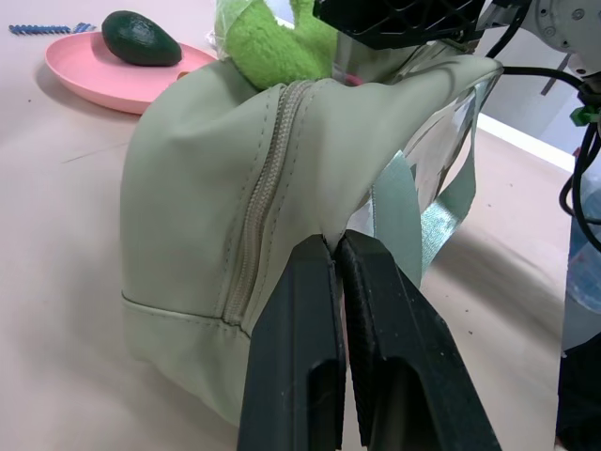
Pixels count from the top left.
Tell me how far into the scene the pink plate seen at (103,79) sits, measured from the camera. Answer in cm. Return JSON.

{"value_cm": 40.1}

What's the z-distance of the avocado seen at (141,37) from the camera, in cm? Return JSON.

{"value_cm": 42.1}

Estimate the camera's range to the spot at (157,125). Answer in cm. Return JSON.

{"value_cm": 12.6}

What's the camera's distance to the spot at (334,197), in cm? Return JSON.

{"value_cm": 10.5}

Which one's nearer, the spot at (248,265) or the spot at (414,44)? Return JSON.

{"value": "spot at (248,265)"}

Please report the distance between the lens and the spot at (334,389). Answer in cm. Return JSON.

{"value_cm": 6.1}

What's the distance from my viewpoint to the spot at (177,359), in cm? Return JSON.

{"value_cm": 14.1}

If you stretched a string from the pink plate seen at (103,79) straight to the avocado seen at (141,37), how long would it be, in cm? Return JSON.

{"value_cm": 6.8}

